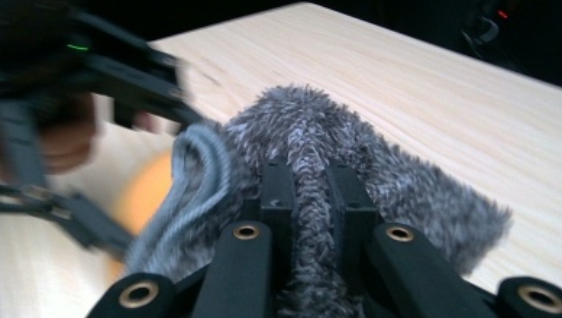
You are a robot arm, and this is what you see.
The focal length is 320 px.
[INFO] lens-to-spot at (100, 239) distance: 125 mm
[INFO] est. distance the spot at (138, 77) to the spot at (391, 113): 287 mm
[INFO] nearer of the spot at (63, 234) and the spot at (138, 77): The spot at (138, 77)
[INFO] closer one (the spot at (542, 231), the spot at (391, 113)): The spot at (542, 231)
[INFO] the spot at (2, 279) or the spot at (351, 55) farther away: The spot at (351, 55)
